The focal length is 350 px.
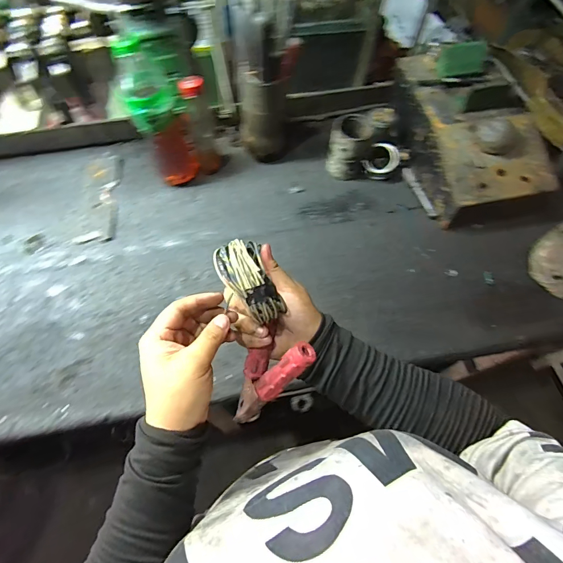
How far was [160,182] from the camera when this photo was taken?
0.717 metres

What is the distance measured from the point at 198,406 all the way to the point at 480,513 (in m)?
0.203

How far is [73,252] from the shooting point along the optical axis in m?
0.650

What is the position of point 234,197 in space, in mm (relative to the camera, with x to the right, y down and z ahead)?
(-95, -170, 692)

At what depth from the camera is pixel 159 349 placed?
0.932 ft

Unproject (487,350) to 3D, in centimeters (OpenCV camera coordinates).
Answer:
(34.0, 11.4, 59.9)

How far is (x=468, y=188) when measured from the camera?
0.623 meters

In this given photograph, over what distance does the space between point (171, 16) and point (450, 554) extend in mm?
725

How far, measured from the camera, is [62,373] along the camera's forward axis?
0.563 metres

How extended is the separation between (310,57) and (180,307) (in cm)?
72.1

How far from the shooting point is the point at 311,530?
0.758 ft

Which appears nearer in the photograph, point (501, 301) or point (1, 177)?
point (501, 301)

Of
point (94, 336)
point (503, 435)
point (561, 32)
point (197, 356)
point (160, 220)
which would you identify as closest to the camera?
point (197, 356)

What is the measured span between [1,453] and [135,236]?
1.131 metres

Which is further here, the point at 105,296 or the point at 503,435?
the point at 105,296

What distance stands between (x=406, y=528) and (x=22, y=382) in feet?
2.010

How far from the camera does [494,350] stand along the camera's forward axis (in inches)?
23.66

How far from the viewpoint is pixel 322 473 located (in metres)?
0.266

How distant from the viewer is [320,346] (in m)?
0.353

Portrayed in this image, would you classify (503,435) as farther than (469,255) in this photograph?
No

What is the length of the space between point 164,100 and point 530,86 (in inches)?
60.38

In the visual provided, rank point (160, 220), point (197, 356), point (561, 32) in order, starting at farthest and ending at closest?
point (561, 32)
point (160, 220)
point (197, 356)

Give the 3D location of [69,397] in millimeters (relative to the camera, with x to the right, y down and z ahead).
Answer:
(-344, 187, 549)
